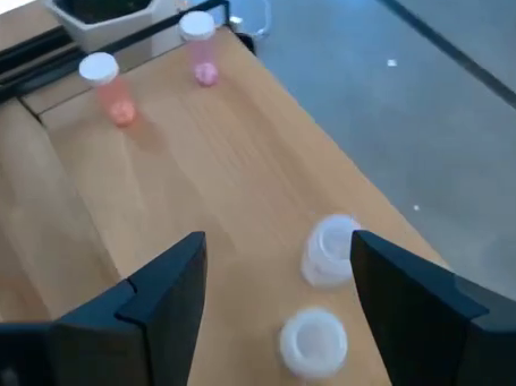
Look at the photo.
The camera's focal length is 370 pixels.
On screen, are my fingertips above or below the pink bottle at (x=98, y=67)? below
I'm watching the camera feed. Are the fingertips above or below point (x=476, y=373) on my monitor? above
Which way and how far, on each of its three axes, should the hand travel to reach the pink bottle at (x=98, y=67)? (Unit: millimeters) 121 mm to the left, 40 mm up, 182 mm forward
